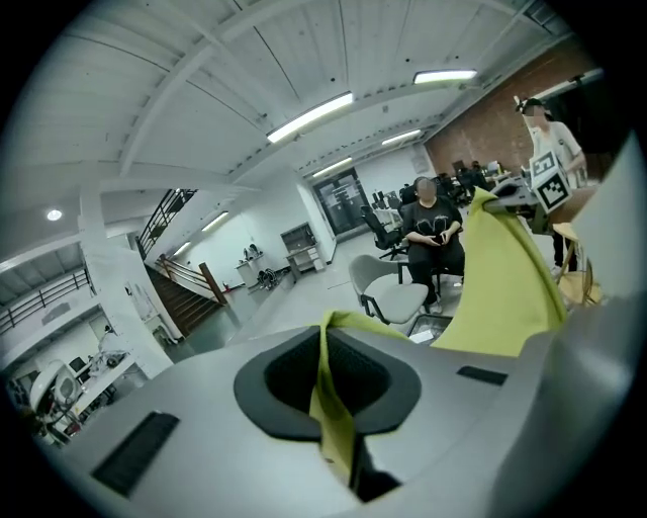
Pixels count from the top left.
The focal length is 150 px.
true distance pixel (218, 307) to pixel (193, 325) - 2.9 ft
camera depth of pixel (271, 272) - 11.3 ft
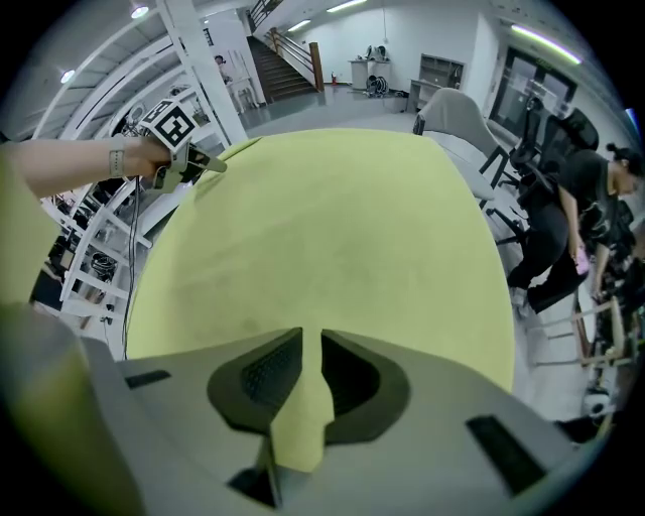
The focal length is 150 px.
true distance pixel (312, 315) to pixel (396, 138) - 1.4 ft
camera depth of pixel (312, 315) - 0.5 ft
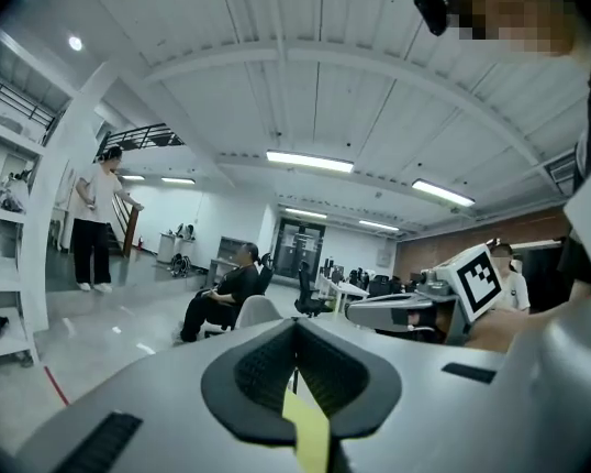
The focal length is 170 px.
true distance pixel (208, 272) to pixel (348, 132) - 13.5 ft
camera depth of pixel (208, 272) - 12.5 ft
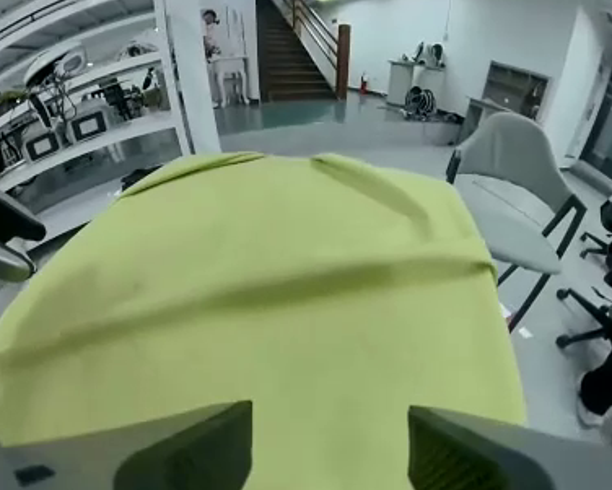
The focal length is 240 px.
true distance pixel (145, 285) to pixel (396, 103) - 15.5 ft
camera depth of pixel (393, 459) - 0.4 ft
